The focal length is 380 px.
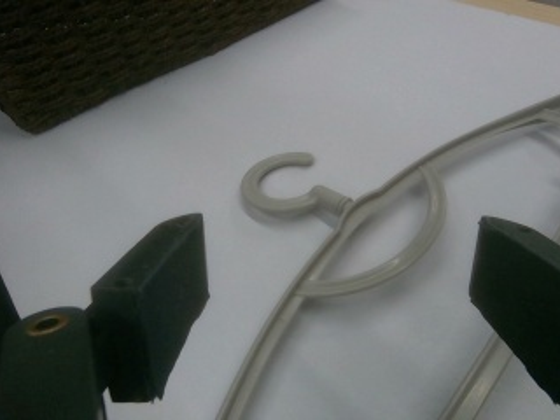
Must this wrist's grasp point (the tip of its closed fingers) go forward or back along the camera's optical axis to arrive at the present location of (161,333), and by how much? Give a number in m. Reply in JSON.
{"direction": "back", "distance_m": 0.037}

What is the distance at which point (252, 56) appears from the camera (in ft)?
1.286

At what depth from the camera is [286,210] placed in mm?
239

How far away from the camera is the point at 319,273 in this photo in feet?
0.662

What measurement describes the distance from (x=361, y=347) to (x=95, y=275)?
0.163m

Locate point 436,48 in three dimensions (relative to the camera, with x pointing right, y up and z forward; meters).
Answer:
(0.151, 0.156, 0.356)

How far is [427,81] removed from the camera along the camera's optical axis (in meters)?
0.322

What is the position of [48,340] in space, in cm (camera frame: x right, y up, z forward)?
(-3.6, -2.1, 6.2)

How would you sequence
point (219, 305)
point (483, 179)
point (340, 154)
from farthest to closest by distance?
1. point (340, 154)
2. point (483, 179)
3. point (219, 305)

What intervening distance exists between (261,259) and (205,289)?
5.15 inches

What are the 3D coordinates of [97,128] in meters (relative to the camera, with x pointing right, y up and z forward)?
(-0.159, 0.071, 0.342)

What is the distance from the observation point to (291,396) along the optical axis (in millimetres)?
175

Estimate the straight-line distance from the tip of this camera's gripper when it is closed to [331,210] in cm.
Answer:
12.1

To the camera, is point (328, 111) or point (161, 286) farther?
point (328, 111)

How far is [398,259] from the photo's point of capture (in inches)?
7.63

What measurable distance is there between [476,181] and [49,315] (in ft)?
0.806

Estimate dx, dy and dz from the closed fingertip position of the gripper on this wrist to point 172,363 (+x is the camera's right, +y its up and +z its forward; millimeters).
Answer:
(-38, -25, -33)

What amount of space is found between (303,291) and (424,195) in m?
0.107

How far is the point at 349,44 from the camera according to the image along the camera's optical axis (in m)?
0.383

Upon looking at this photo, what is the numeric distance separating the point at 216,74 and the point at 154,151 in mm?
116

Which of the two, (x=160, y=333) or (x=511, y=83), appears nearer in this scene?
(x=160, y=333)

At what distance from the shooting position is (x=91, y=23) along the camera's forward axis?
0.328m

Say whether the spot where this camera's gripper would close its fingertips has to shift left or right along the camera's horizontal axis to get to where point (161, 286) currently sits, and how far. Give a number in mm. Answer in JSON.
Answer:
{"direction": "left", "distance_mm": 39}

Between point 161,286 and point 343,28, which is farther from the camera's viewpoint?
point 343,28

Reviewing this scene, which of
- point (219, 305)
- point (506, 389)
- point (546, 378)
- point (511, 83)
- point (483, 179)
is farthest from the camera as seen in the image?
point (511, 83)

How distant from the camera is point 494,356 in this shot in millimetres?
151

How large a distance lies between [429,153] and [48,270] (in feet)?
0.831
